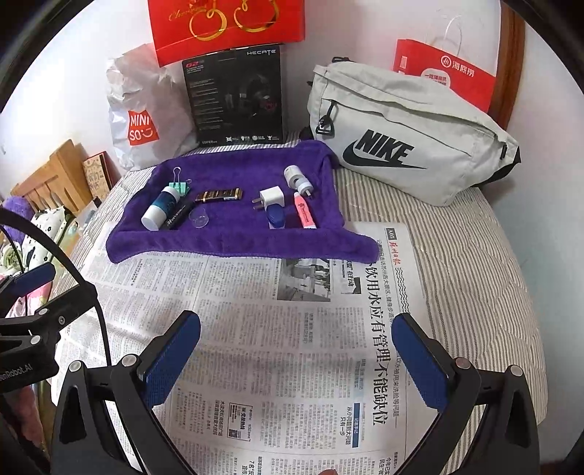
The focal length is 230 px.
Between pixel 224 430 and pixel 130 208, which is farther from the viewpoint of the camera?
pixel 130 208

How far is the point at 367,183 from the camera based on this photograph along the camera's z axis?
1.247 feet

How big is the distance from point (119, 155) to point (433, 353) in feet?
2.24

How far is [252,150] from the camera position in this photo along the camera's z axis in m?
0.39

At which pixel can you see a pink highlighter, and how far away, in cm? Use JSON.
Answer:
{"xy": [305, 216], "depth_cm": 30.4}

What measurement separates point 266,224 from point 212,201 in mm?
108

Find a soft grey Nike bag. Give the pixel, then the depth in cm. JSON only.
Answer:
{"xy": [405, 135], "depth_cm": 29.3}

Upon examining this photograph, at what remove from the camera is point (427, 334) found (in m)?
0.21

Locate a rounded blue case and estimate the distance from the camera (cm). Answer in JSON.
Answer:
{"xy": [276, 216], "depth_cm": 27.5}

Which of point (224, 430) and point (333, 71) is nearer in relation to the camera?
point (224, 430)

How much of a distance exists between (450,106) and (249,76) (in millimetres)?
371

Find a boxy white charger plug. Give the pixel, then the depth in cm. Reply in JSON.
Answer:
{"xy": [270, 197], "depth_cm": 30.9}

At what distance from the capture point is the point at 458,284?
250 millimetres

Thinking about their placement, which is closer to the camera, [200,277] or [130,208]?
[200,277]

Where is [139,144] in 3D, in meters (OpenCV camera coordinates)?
(-0.356, -0.236, 0.376)

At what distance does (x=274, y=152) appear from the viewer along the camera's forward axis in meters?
0.38

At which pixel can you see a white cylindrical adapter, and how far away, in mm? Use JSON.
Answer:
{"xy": [298, 179], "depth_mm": 339}

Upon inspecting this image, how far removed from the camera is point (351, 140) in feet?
1.13

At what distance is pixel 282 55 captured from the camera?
1.042 feet

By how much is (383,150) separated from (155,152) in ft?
1.58

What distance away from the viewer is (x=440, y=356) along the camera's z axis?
0.07 m

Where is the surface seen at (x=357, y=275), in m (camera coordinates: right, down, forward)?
(0.074, 0.032, 0.264)
